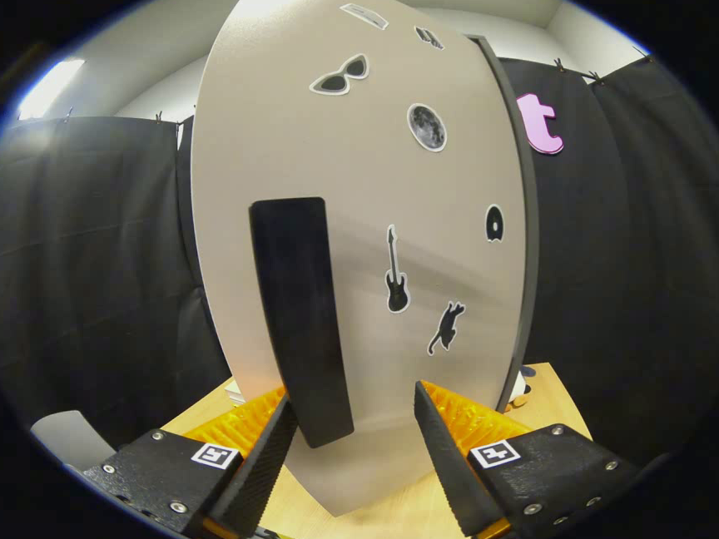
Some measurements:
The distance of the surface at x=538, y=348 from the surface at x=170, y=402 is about 1527 mm.
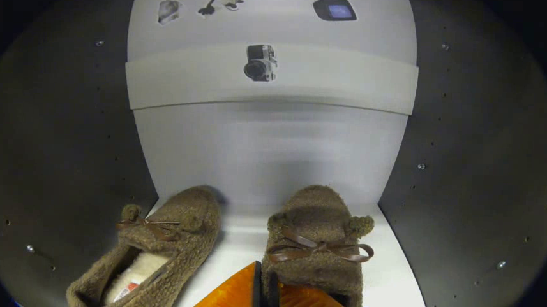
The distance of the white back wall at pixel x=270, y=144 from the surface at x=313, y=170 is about 68 mm.
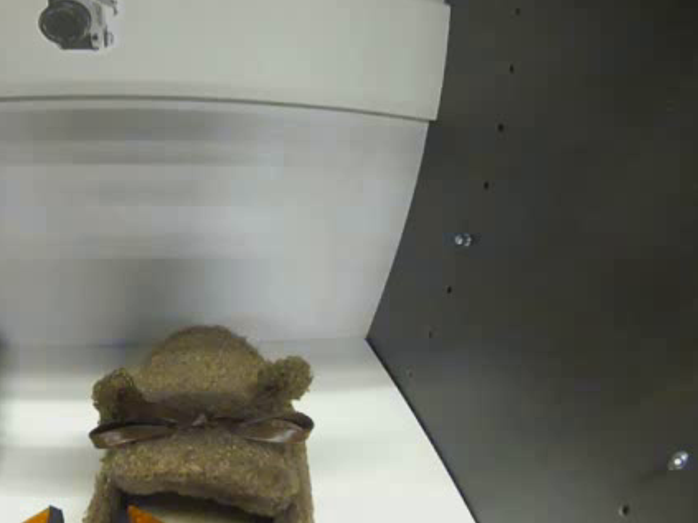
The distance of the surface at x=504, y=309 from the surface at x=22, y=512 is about 241 mm.
